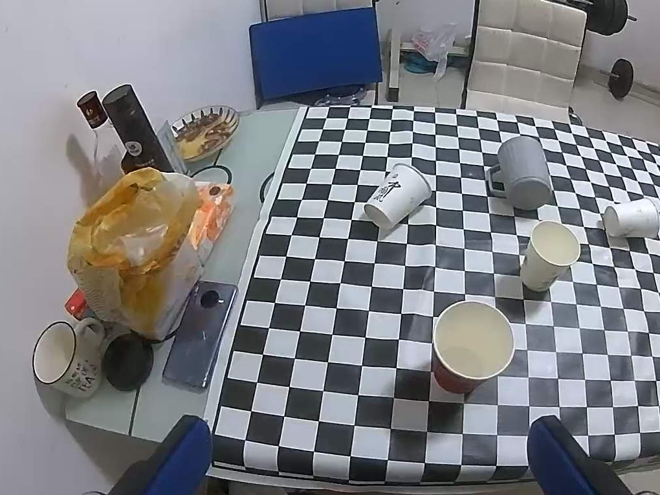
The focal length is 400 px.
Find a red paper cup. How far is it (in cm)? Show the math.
Position in the image: (472, 349)
Endpoints: (432, 347), (514, 347)
Span in the image = 514 − 432 = 82 px
True span ≈ 8.5 cm
Distance from the camera = focal length × true span ÷ span in the image = 400 × 8.5 ÷ 82 = 41.5 cm
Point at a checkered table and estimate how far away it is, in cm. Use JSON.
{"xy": [338, 356], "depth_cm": 49.6}
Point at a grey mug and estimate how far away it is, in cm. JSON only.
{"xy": [521, 170], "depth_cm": 55.8}
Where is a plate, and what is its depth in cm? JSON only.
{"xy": [205, 127], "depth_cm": 72.7}
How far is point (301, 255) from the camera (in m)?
0.573
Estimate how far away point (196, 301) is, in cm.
53.5
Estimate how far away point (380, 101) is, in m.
1.912
